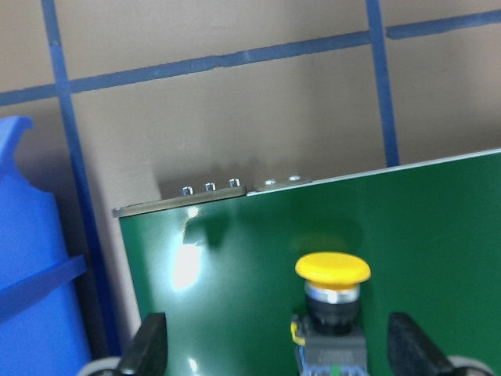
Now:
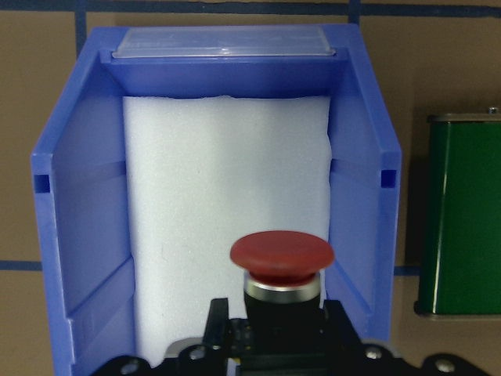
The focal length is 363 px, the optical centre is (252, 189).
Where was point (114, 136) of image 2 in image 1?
out of view
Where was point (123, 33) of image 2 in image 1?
out of view
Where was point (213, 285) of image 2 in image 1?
out of view
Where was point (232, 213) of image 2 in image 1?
out of view
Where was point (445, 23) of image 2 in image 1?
[169, 83]
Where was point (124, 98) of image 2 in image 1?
out of view
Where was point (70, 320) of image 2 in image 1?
out of view
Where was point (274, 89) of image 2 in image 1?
out of view
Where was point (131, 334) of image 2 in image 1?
out of view
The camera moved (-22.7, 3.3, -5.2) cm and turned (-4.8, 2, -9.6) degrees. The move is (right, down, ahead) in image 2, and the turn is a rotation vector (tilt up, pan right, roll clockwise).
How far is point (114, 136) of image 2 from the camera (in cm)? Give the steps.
Same point in image 1: out of view, so can't triangulate
Estimated depth: about 28.4 cm
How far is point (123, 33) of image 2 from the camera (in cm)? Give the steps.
Same point in image 1: out of view, so can't triangulate
Estimated depth: about 27.2 cm
